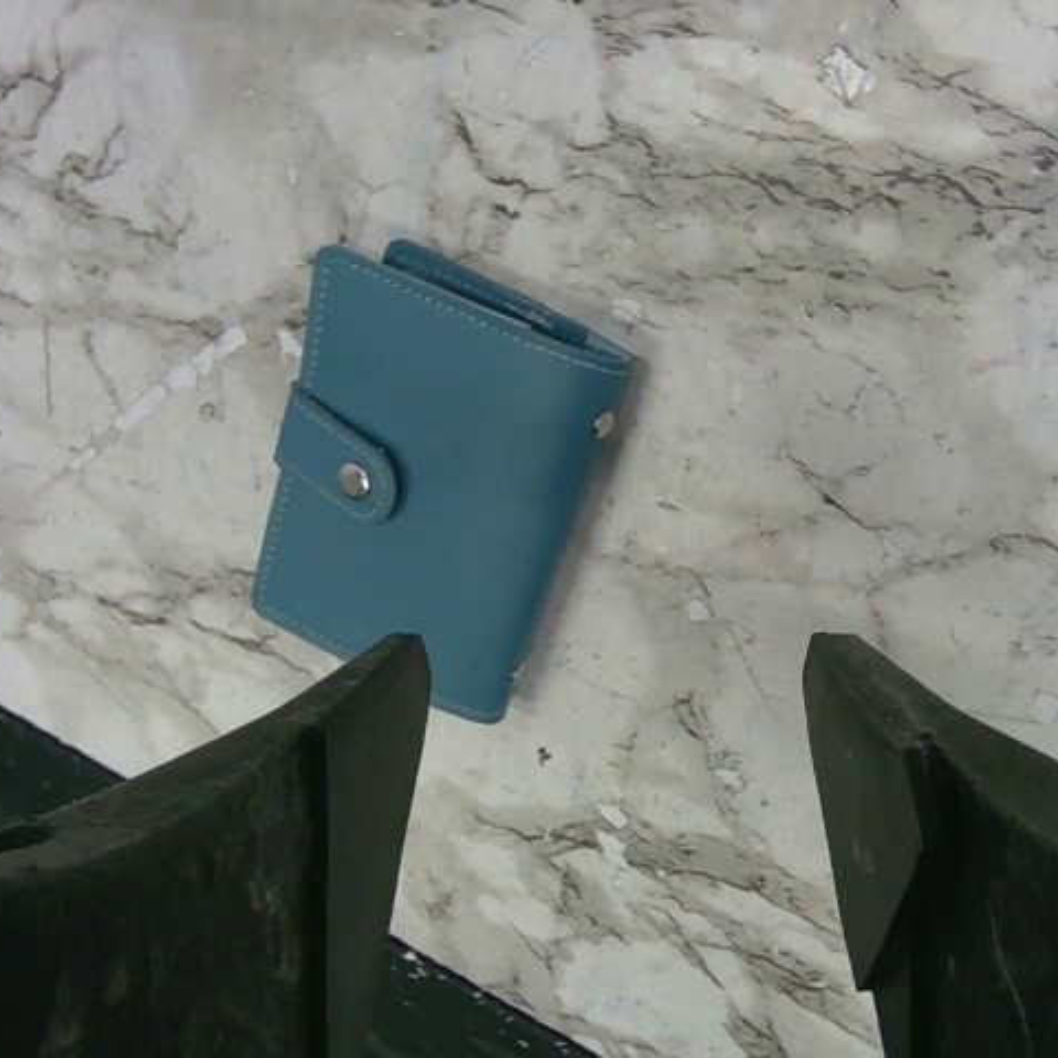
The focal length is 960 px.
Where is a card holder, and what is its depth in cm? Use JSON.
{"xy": [457, 395], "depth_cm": 22.3}
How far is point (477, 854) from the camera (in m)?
0.28
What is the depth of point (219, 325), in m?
0.27
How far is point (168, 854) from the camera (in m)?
0.07
